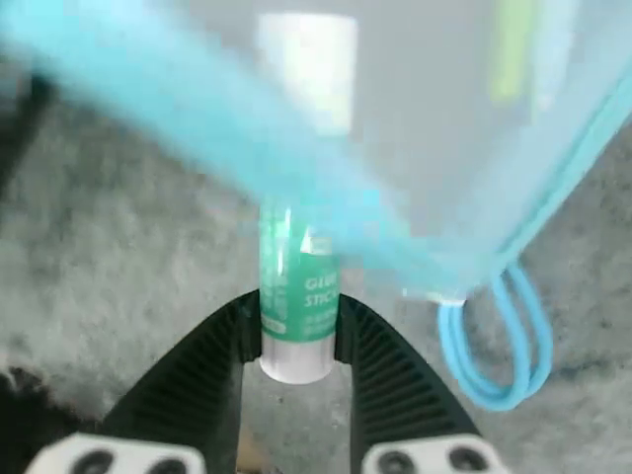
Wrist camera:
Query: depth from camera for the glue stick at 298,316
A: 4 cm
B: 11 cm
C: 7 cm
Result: B
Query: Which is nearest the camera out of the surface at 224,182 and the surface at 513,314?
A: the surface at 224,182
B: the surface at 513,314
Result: A
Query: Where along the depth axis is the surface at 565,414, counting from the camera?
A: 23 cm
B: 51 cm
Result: A
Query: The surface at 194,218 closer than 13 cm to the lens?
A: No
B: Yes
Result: A
